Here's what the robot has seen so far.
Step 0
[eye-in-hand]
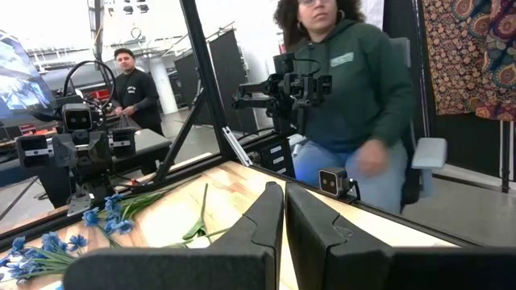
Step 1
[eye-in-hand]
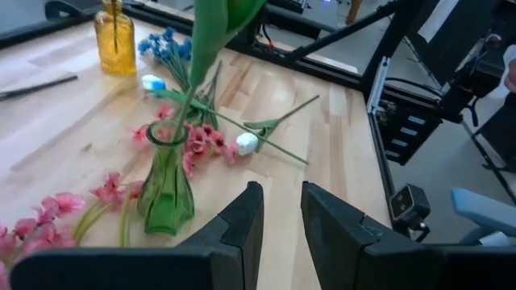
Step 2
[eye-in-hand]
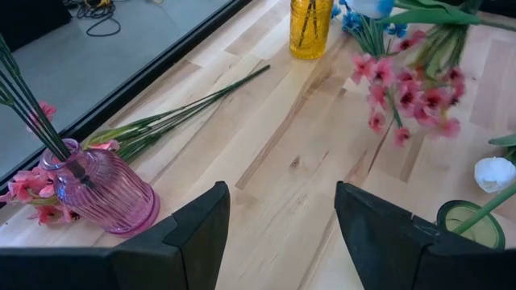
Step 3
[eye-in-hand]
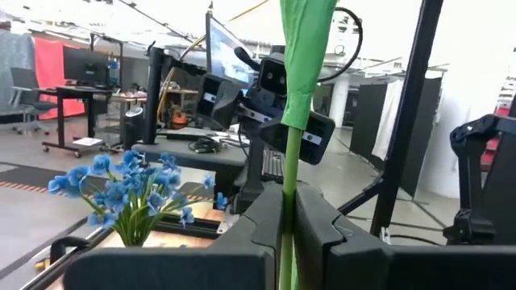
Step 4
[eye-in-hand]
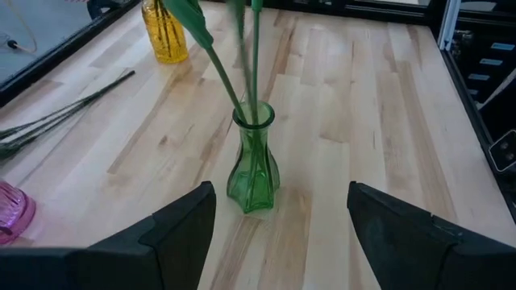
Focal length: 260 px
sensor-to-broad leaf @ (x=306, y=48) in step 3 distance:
81mm
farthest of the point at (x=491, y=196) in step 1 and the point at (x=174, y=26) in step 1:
the point at (x=491, y=196) in step 1
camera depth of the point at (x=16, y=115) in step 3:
4294mm
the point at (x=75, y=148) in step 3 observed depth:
3727mm
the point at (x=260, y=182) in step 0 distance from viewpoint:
621mm
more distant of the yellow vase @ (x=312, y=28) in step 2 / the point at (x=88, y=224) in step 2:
the yellow vase @ (x=312, y=28) in step 2
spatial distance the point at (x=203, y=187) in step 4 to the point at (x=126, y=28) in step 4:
627mm
